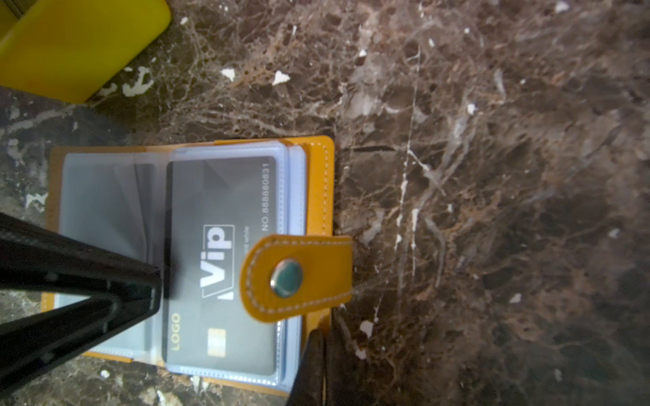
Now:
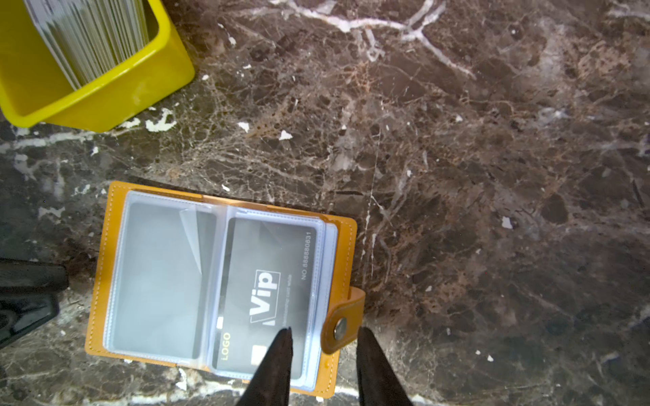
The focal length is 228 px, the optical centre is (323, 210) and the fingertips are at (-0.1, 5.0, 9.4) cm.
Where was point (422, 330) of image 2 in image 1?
[506, 370]
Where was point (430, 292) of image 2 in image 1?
[518, 304]
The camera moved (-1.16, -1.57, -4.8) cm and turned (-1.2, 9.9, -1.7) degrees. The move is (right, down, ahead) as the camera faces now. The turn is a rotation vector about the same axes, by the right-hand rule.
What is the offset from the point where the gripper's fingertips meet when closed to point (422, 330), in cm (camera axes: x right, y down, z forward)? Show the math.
Same point in image 1: (506, 370)
Lens distortion: small
Without the rotation = (506, 370) rotated by (1.2, -9.9, 1.7) degrees = (443, 351)
Parallax in x = 443 - 422 = 21 px
Pixels from centre = 443 - 323 = 120 px
Depth = (focal length × move right - pixels from centre × move ahead) / parallax = (228 × (-1.16) - 120 × (-4.8)) / 21 = (-264.48 - (-576)) / 21 = 311.52 / 21 = 14.8 cm
Right of the camera ≈ 6.5 cm
Down from the camera ≈ 7.3 cm
Offset = (right, down, depth) - fingertips = (6.5, 7.3, 14.8) - (-0.1, 5.0, 9.4) = (6.6, 2.3, 5.4) cm
Between the fingers? no
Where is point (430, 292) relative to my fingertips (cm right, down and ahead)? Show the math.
Same point in image 1: (518, 304)
Lens distortion: small
Without the rotation = (518, 304) rotated by (1.2, -9.9, 1.7) degrees = (455, 292)
Parallax in x = 455 - 430 = 25 px
Pixels from centre = 455 - 323 = 132 px
Depth = (focal length × move right - pixels from centre × move ahead) / parallax = (228 × (-1.16) - 132 × (-4.8)) / 25 = (-264.48 - (-633.6)) / 25 = 369.12 / 25 = 14.8 cm
Right of the camera ≈ 6.9 cm
Down from the camera ≈ 5.0 cm
Offset = (right, down, depth) - fingertips = (6.9, 5.0, 14.8) - (-0.1, 5.0, 9.4) = (7.0, 0.0, 5.4) cm
Between the fingers? no
